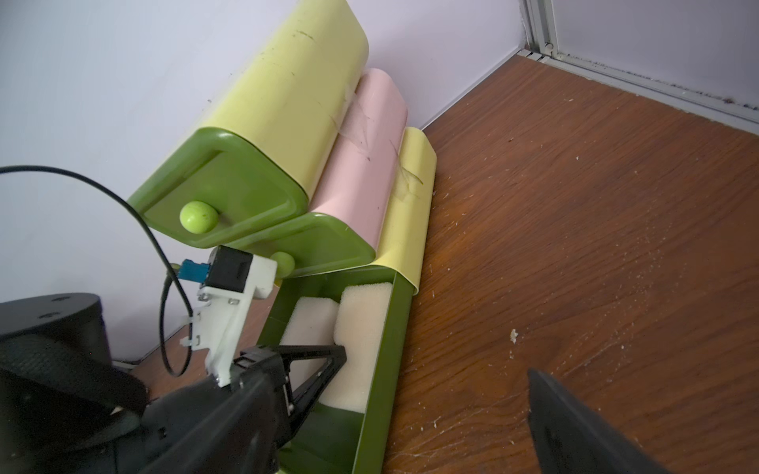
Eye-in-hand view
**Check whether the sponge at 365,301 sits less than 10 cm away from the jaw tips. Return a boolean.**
False

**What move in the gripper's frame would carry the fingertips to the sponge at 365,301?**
2.9 cm to the left, 10.8 cm down, 17.6 cm forward

